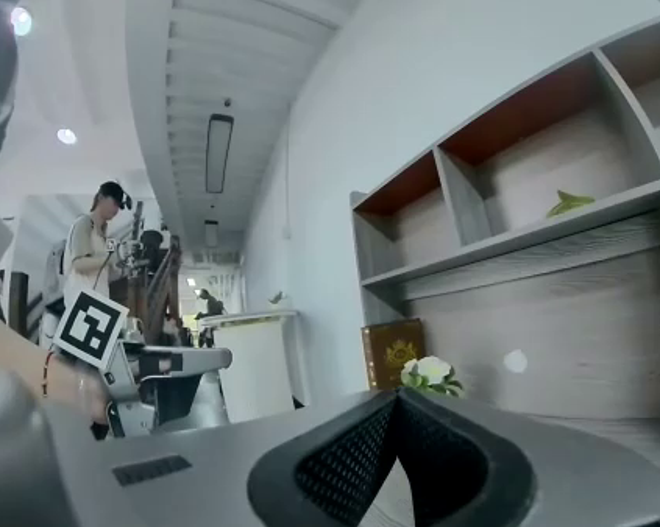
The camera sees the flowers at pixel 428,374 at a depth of 37.8 cm.
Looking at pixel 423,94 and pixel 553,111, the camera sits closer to pixel 553,111.
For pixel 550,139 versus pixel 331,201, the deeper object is pixel 331,201.
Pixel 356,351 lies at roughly 90.0 cm from the camera.
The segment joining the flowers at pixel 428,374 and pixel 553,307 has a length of 26.1 cm.
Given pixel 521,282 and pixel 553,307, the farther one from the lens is pixel 521,282.
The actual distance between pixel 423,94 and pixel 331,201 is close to 63.4 cm.
